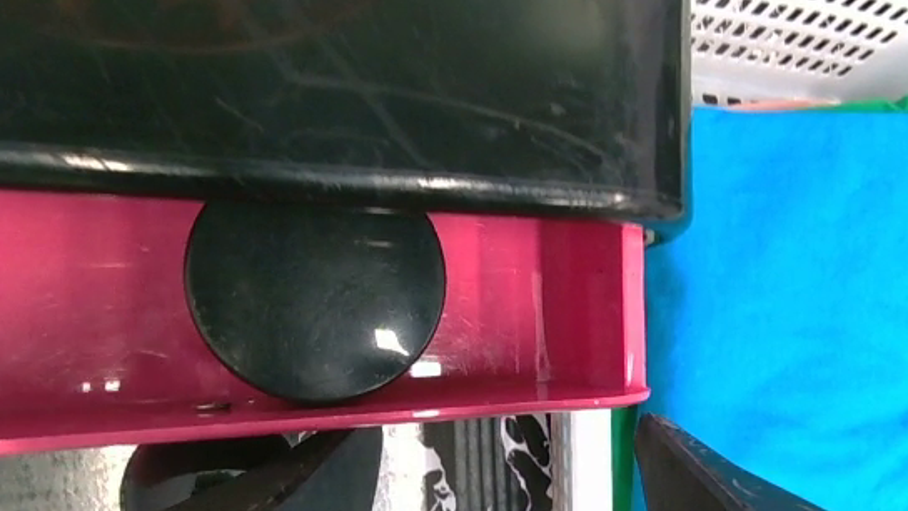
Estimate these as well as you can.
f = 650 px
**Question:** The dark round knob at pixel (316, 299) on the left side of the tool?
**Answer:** yes

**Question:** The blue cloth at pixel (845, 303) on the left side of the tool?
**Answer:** no

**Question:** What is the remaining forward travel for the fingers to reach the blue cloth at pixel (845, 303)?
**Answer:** 9.5 cm.

